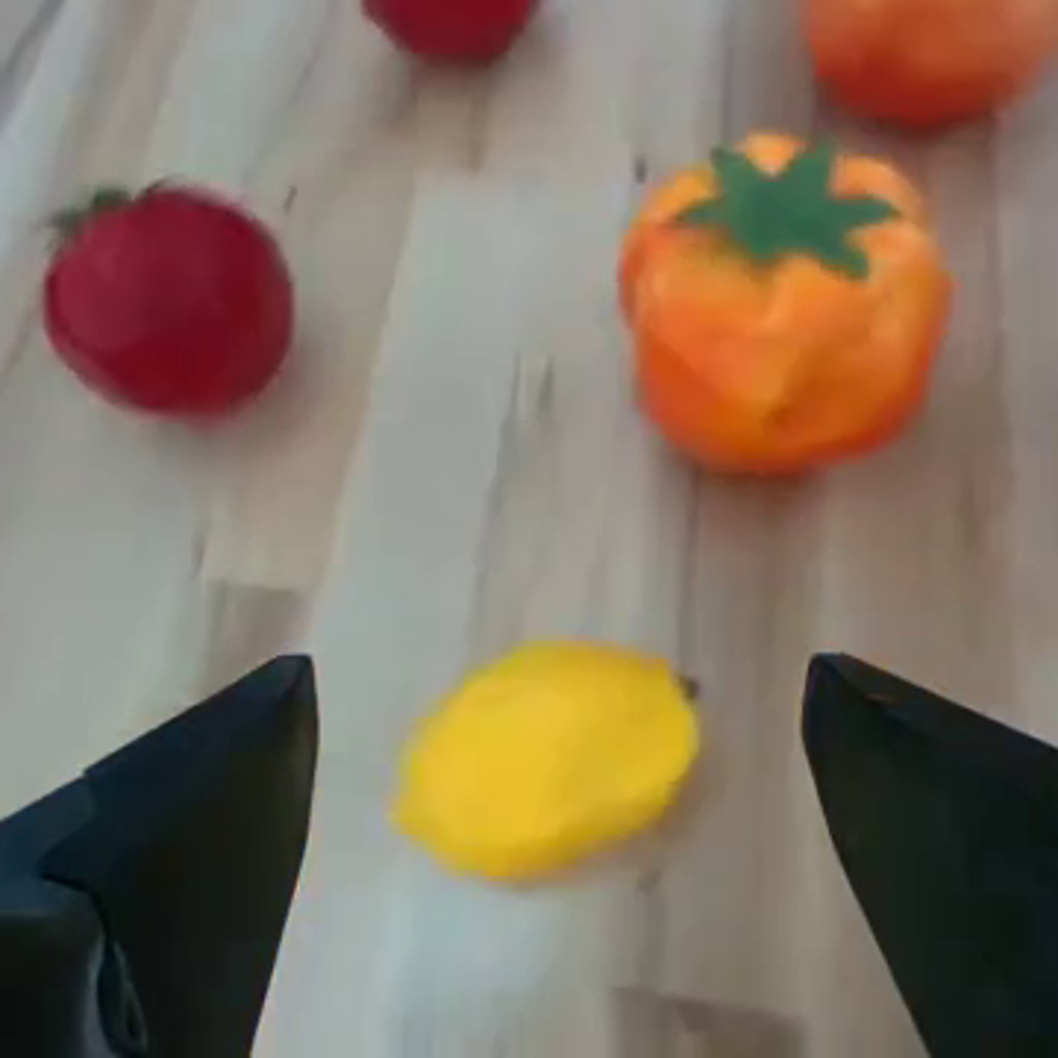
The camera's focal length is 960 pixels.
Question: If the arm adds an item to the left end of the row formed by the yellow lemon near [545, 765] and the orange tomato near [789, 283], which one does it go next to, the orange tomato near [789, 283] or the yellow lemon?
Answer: the yellow lemon

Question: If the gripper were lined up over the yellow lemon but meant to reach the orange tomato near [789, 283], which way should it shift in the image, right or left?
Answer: right

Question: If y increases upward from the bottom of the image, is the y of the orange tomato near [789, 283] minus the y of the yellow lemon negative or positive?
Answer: positive

